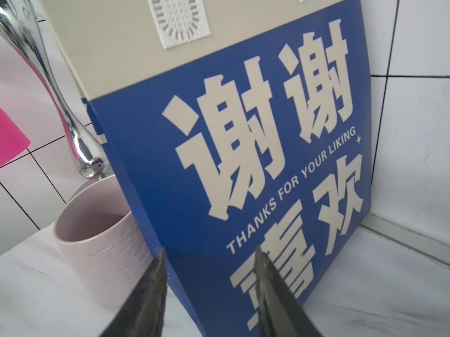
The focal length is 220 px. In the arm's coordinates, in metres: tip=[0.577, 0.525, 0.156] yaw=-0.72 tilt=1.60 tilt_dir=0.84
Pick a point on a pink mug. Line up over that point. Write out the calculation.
Pink mug: pixel (99, 238)
Spot straight below the gripper: (220, 301)
Offset right in the picture ≈ -0.098 m
Offset up in the picture ≈ 0.062 m
Picture right, in the arm's axes = (cos(yaw), sin(yaw)) = (cos(-0.72), sin(-0.72)) = (0.752, -0.659)
Picture up, in the arm's axes = (-sin(yaw), cos(yaw)) = (0.659, 0.752)
Move = offset right × picture right + offset up × picture up = -0.098 × (0.752, -0.659) + 0.062 × (0.659, 0.752) = (-0.033, 0.111) m
Target = tip + move = (0.577, 0.525) + (-0.033, 0.111) = (0.544, 0.636) m
Distance to move = √((-0.033)² + 0.111²) = 0.116 m
Lined up to begin with (within 0.02 m)? 0.116 ≥ 0.02, so no
